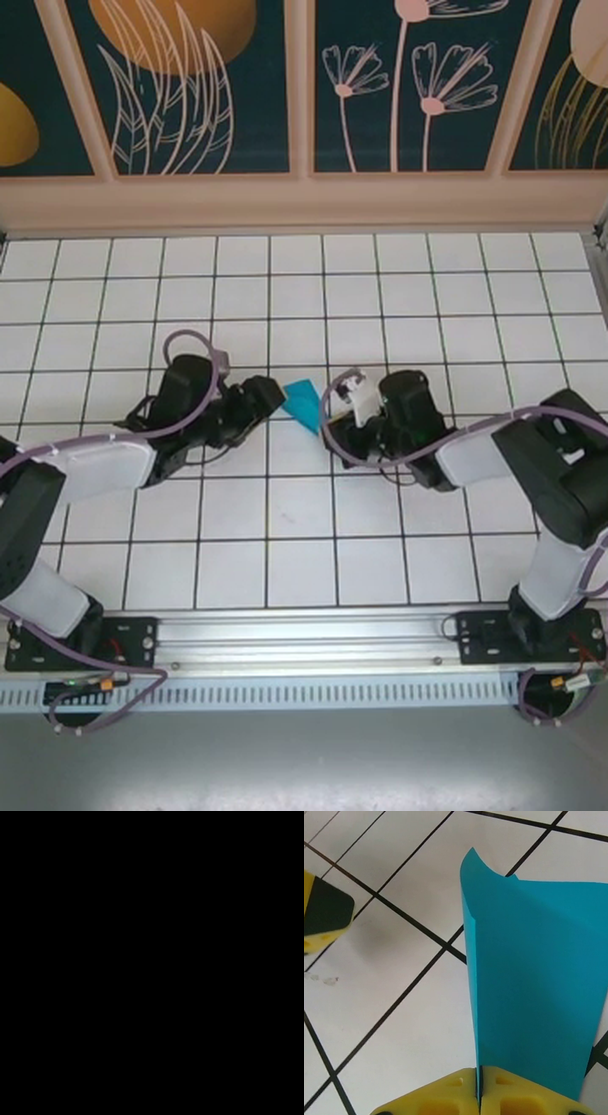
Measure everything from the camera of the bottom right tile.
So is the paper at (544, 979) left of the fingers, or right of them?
right
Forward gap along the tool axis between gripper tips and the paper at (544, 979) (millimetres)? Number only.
48
